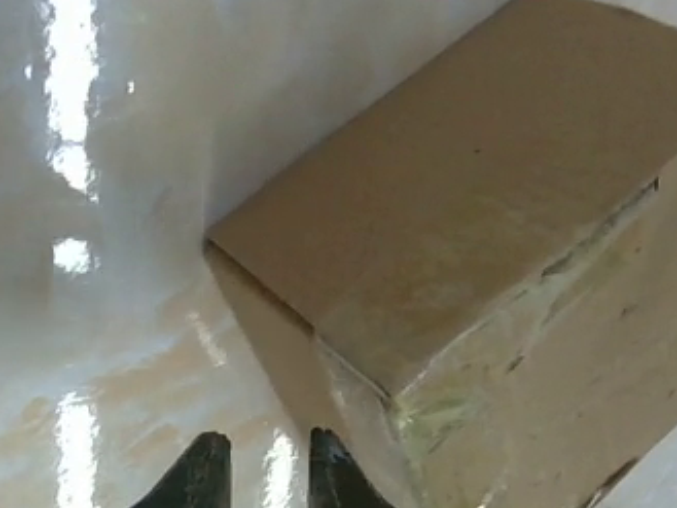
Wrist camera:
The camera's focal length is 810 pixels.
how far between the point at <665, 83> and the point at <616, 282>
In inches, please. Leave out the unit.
1.6

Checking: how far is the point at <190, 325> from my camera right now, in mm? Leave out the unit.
181

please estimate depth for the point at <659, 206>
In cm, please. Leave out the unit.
16.1

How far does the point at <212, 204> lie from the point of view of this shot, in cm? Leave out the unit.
17.0

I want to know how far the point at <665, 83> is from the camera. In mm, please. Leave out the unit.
168

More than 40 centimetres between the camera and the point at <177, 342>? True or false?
False.

